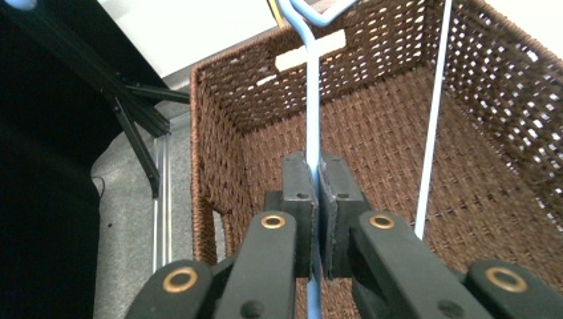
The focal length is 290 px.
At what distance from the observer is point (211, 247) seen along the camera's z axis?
8.18 inches

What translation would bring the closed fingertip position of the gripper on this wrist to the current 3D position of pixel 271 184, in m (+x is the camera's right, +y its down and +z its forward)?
(-0.021, 0.021, 0.221)

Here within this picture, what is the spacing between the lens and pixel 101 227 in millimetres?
1113

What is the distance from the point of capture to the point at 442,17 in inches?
11.03

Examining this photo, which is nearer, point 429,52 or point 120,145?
point 429,52

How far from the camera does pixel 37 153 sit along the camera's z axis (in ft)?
3.100

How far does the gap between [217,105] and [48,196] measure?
93.1cm

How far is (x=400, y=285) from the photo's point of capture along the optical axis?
0.053 metres

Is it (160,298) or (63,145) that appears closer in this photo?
(160,298)

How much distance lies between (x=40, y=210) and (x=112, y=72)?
1.720 feet

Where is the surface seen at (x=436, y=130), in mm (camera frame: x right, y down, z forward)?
(163, -30, 302)

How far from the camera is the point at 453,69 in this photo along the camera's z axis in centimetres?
29.9

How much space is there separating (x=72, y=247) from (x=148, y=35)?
2.994ft

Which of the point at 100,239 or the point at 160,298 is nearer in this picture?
the point at 160,298

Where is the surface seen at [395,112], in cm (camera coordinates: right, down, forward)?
(13.1, -5.5, 33.2)

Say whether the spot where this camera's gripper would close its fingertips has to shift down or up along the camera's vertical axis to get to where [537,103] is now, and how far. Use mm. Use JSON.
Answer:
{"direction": "up", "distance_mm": 48}

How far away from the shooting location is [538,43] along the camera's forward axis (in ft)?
0.618

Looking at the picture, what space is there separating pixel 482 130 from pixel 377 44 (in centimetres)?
14.2

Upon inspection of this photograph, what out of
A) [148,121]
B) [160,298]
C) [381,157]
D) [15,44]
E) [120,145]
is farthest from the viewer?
[120,145]

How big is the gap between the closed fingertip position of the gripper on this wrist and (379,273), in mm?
56

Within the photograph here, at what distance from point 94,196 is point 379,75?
1190 mm

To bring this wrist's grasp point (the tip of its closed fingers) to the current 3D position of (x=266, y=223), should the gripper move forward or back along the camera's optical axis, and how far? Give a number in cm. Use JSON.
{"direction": "back", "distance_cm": 4.1}

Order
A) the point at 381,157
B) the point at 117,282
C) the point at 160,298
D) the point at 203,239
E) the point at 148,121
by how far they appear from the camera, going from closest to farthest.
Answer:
the point at 160,298, the point at 203,239, the point at 381,157, the point at 117,282, the point at 148,121

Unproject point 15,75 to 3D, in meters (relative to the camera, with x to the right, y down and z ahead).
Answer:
(-0.791, -0.251, 0.850)

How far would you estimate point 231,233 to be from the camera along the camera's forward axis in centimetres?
25.3

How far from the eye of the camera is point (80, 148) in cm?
112.0

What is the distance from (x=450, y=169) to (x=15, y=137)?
3.810 ft
